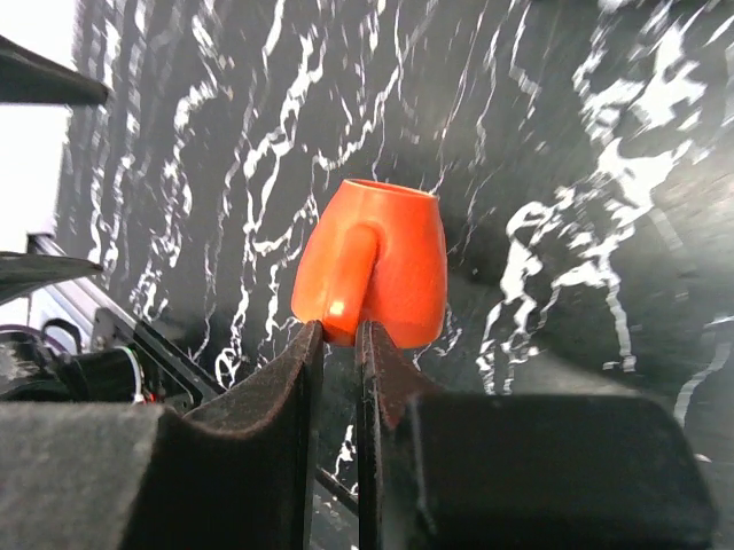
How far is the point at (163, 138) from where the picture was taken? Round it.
42 cm
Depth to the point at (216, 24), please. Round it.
36 cm
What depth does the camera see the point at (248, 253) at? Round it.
35 cm
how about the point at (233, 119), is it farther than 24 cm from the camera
yes
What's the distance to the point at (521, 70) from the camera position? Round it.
22 cm
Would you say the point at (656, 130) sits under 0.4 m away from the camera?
yes
